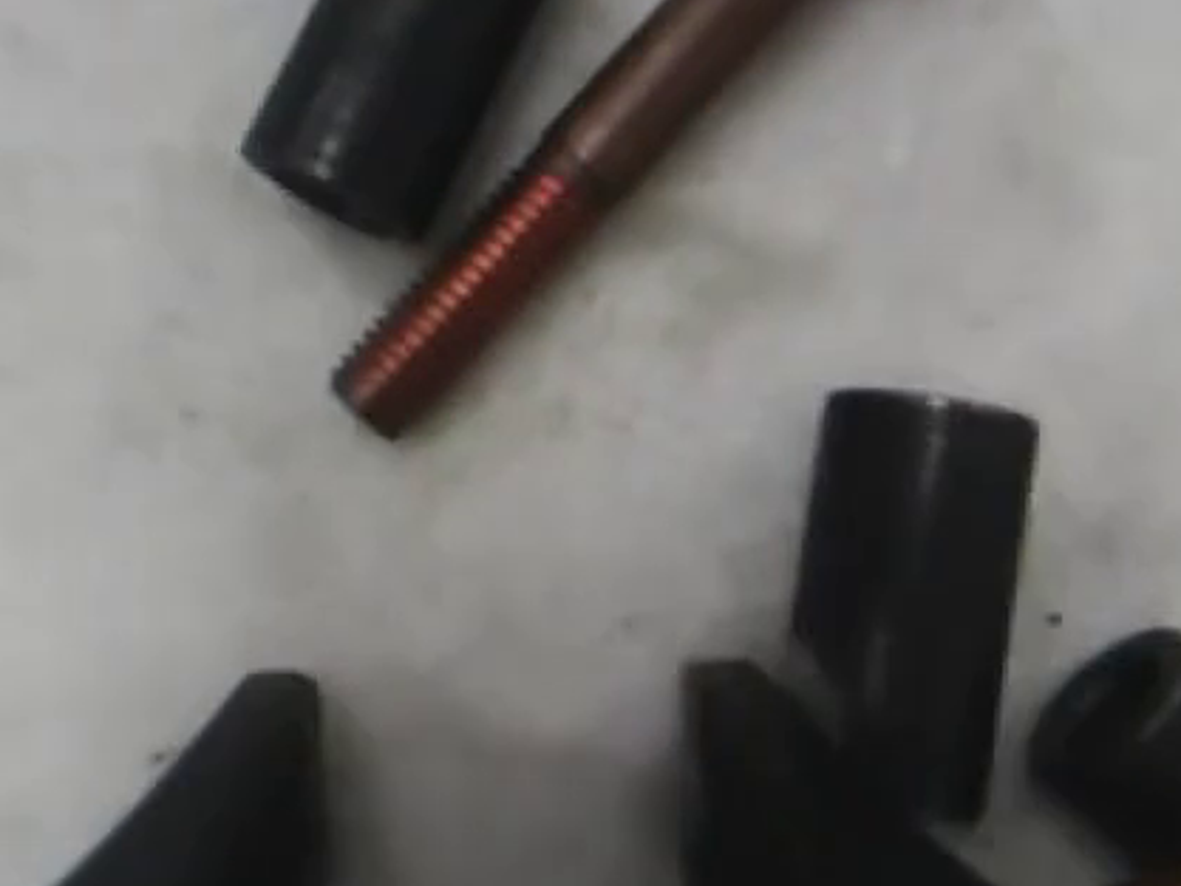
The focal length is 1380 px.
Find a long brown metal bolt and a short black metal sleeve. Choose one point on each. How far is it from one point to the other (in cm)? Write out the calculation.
Long brown metal bolt: at (652, 94), depth ≈ 12.1 cm
Short black metal sleeve: at (913, 593), depth ≈ 11.6 cm
Gap in the image plane ≈ 4.8 cm
Depth gap = 12.1 - 11.6 = 0.5 cm
Straight-line distance = sqrt(gap in the image plane^2 + depth gap^2) = sqrt(4.8^2 + 0.5^2) = 4.8 cm
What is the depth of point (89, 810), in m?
0.13
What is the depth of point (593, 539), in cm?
13.0
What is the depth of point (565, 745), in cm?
12.9
